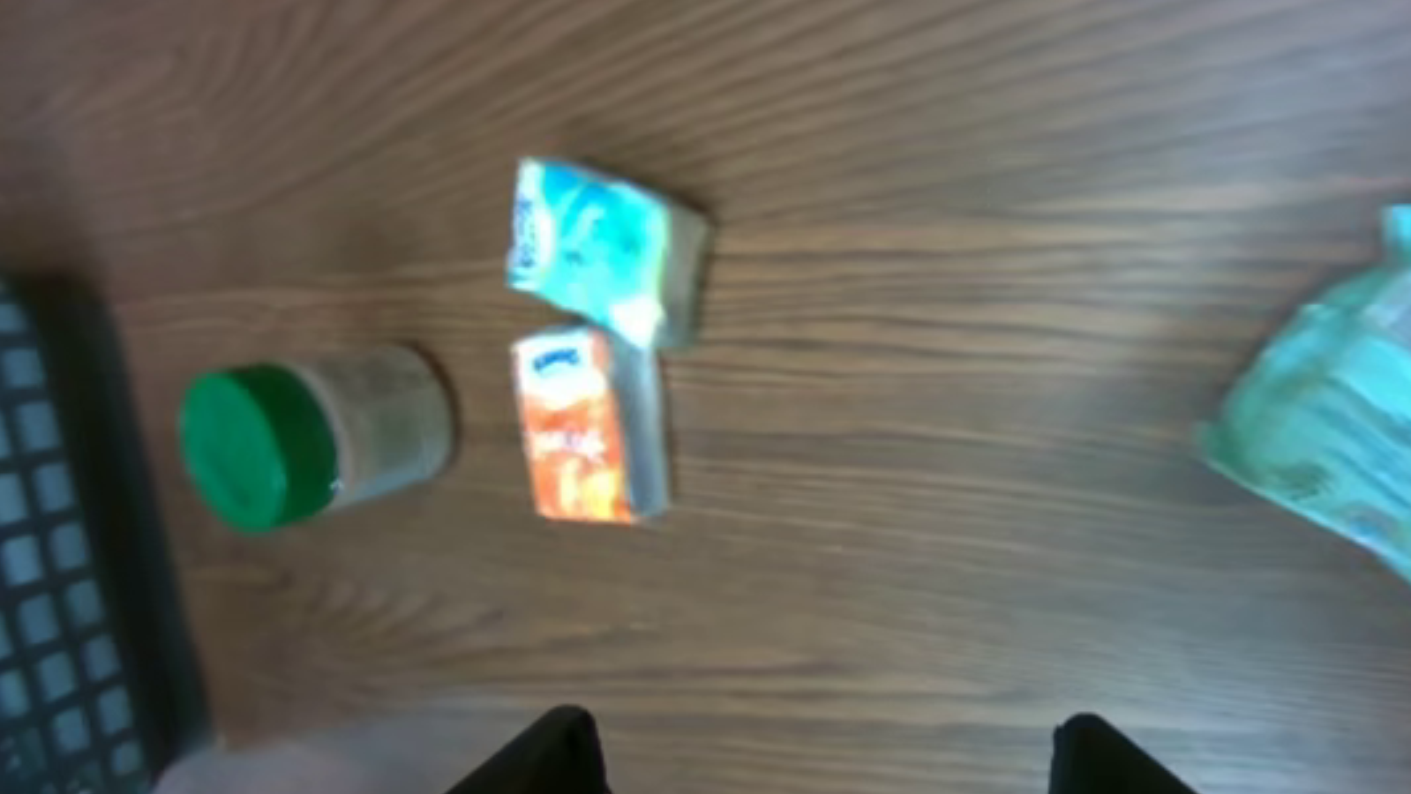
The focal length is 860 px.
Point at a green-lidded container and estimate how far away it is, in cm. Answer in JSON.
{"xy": [316, 432], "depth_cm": 33.5}
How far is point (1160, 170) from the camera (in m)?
0.239
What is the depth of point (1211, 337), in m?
0.243
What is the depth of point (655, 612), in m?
0.367
